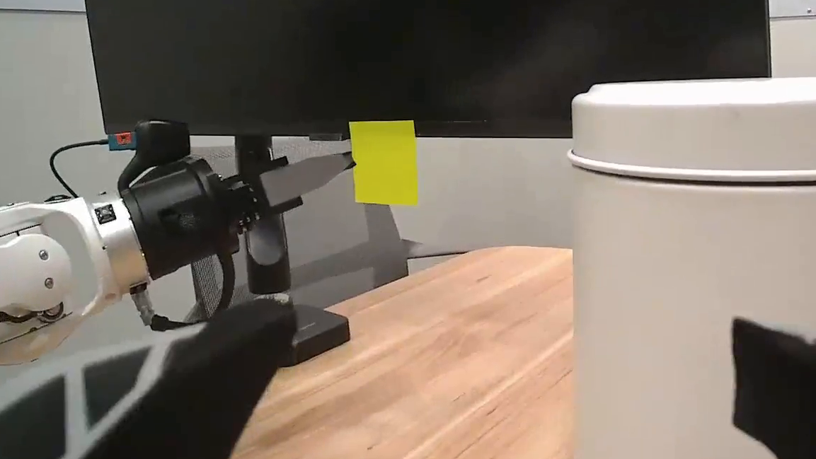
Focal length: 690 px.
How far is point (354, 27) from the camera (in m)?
0.612
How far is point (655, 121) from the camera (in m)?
0.271
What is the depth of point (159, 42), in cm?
76.0
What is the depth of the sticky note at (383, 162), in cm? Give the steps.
True span ≈ 7.6 cm
Edge pixels: (382, 121), (385, 204)
Apparent span = √((385 - 382)² + (204 - 121)²) = 83 px
Distance from the camera = focal length × true span / apparent span = 690 × 7.6 / 83 = 63.2 cm
